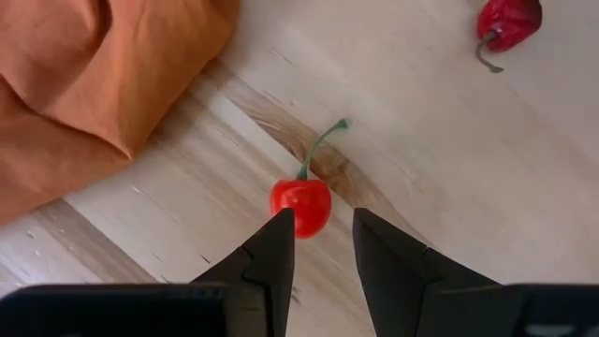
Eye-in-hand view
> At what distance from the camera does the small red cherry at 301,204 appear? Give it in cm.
12.7
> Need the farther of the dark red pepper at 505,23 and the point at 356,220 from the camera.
dark red pepper at 505,23
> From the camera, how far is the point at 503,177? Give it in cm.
14.2
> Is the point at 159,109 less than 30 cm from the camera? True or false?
true
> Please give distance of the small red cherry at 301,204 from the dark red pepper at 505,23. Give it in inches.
4.4
